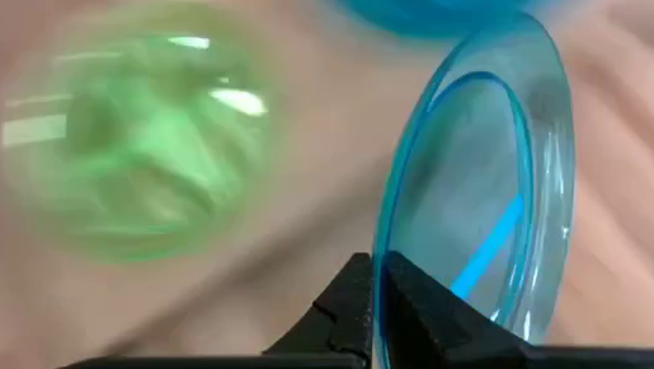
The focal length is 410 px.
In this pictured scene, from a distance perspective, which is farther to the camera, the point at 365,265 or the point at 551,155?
the point at 551,155

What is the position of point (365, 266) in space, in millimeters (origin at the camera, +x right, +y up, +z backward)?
(9, -19, -93)

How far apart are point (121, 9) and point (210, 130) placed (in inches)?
4.37

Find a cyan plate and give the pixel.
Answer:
(481, 211)

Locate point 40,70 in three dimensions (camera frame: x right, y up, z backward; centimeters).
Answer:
(-18.5, 7.3, -27.5)

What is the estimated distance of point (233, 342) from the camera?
257 mm

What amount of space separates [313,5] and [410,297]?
219 millimetres

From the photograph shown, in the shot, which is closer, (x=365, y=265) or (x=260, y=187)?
(x=365, y=265)

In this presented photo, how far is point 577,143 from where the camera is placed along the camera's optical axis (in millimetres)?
249

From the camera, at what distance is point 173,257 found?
23.1 centimetres

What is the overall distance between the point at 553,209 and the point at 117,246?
0.253m

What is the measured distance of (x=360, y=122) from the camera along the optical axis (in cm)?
23.0

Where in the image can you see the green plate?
[132, 130]

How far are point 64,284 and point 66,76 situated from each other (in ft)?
0.426

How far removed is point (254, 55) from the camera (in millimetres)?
252

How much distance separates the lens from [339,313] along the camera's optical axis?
70mm

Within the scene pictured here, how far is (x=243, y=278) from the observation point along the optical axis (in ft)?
0.873

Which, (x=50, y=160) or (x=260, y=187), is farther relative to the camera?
(x=50, y=160)

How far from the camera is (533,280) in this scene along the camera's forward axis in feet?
0.746
